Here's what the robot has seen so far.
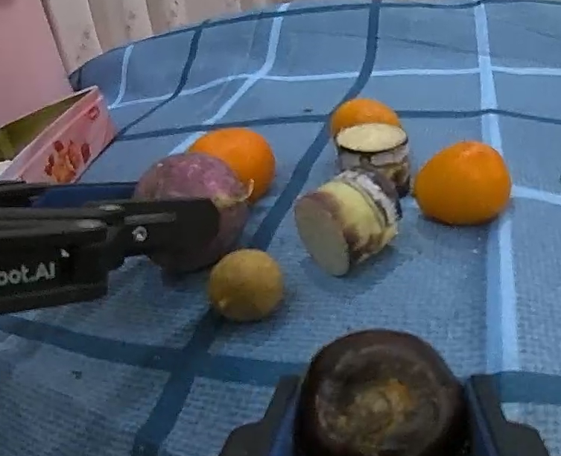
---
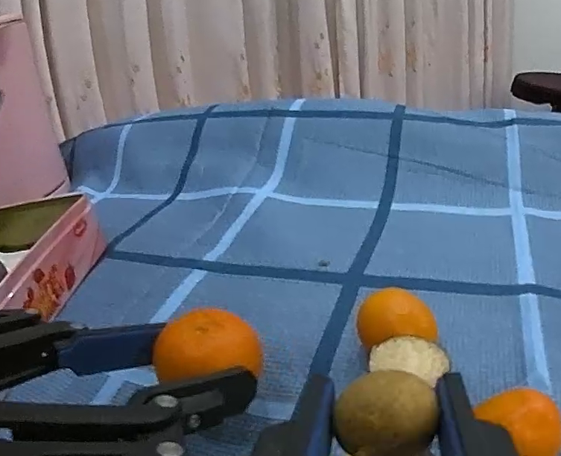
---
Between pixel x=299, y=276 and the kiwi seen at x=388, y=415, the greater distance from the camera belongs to pixel x=299, y=276.
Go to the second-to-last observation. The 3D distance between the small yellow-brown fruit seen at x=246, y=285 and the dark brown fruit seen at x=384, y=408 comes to 7.3 cm.
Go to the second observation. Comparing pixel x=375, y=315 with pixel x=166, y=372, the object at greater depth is pixel x=375, y=315.
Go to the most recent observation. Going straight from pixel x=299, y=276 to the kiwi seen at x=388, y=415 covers 19.0 cm.
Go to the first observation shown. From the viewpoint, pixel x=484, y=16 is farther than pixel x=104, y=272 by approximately 26.3 cm.
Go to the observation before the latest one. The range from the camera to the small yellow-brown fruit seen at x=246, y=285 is 15.5 cm.
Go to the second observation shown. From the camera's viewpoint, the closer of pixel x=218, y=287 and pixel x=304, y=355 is pixel x=304, y=355.
